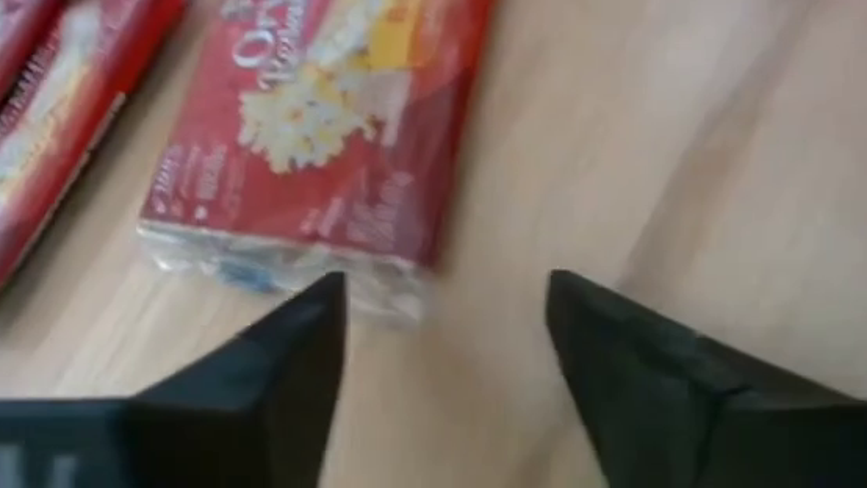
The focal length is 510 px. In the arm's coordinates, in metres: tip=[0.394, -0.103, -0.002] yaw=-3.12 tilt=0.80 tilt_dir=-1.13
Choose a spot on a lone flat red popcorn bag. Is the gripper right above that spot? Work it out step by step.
Lone flat red popcorn bag: at (326, 97)
Spot straight below the gripper: (464, 307)
Error right in the image ≈ -0.034 m
Error up in the image ≈ 0.059 m
Image right, in the arm's axes = (cos(yaw), sin(yaw)) = (cos(-3.12), sin(-3.12)) = (-1.000, -0.022)
Image up, in the arm's axes = (-sin(yaw), cos(yaw)) = (0.022, -1.000)
Move = error right · image right + error up · image up = -0.034 · (-1.000, -0.022) + 0.059 · (0.022, -1.000) = (0.035, -0.058) m
Goal = tip + move = (0.394, -0.103) + (0.035, -0.058) = (0.429, -0.161) m
Distance to move = √(0.035² + (-0.058)²) = 0.068 m
Lined up (within 0.02 m)? 0.068 ≥ 0.02, so no
